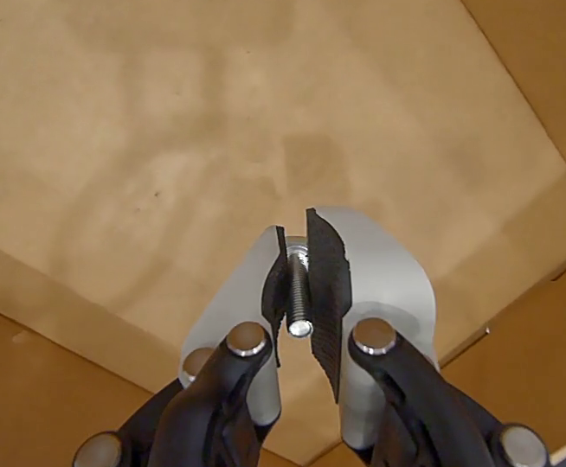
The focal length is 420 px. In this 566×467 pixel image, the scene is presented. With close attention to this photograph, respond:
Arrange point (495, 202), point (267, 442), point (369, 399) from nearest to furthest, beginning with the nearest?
point (369, 399)
point (495, 202)
point (267, 442)

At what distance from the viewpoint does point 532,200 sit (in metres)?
0.162

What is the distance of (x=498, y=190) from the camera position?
160 millimetres

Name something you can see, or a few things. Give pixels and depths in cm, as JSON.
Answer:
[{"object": "bolt", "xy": [298, 302], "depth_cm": 12.1}]

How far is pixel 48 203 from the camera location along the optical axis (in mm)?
156

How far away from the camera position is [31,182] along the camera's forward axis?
0.153m

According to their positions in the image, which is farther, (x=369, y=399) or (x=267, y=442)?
(x=267, y=442)

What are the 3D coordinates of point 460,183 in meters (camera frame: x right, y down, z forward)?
(0.068, -0.019, 0.158)

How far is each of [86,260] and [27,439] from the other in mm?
64

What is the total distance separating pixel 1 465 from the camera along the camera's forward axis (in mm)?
138

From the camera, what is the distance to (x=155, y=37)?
133 mm

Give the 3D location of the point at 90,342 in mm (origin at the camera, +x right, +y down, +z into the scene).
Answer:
(-82, 47, 185)

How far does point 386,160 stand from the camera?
0.153 meters

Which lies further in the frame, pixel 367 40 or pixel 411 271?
pixel 367 40

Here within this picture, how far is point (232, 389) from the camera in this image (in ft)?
0.261

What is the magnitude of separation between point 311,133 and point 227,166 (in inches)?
1.26

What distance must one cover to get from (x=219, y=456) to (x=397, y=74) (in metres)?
0.124

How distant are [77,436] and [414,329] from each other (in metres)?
0.139
